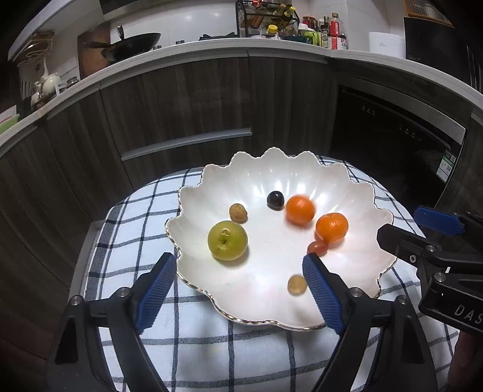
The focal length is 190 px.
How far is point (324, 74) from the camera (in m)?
0.61
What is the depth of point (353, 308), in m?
0.06
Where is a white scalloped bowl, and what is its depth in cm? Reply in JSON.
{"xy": [272, 169], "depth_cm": 31.7}
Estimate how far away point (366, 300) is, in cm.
6.1
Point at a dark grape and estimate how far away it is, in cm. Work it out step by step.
Location: (275, 200)
Endpoints: (275, 191), (275, 210)
Apparent size = 210 - 191 = 19 px
Actual size ≈ 3.1 cm
Depth = focal length × actual size / apparent size = 190 × 3.1 / 19 = 31.0 cm
